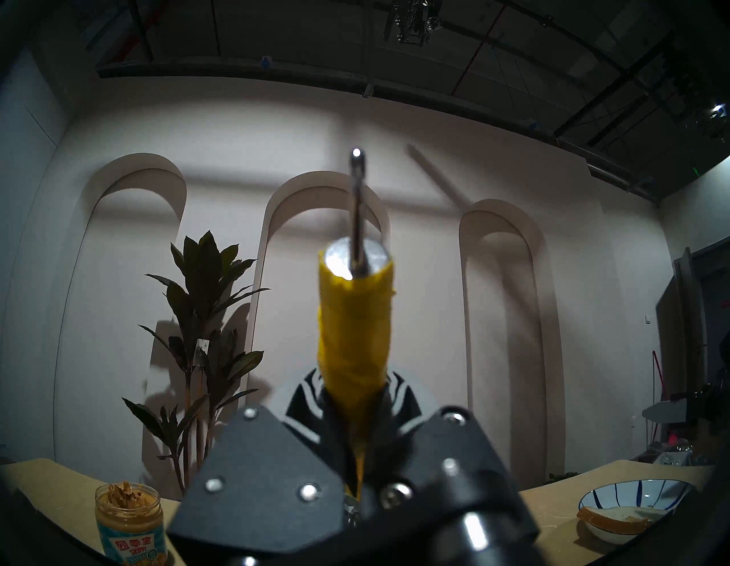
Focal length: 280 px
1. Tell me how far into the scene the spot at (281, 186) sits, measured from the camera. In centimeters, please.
173.2 centimeters
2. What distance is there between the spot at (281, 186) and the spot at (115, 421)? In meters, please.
1.744 meters
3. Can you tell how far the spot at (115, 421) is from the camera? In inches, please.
52.6 inches
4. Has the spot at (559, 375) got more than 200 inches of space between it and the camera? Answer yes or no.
no
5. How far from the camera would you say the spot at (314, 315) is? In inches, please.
68.7 inches
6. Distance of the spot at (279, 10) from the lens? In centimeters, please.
266.7 centimeters
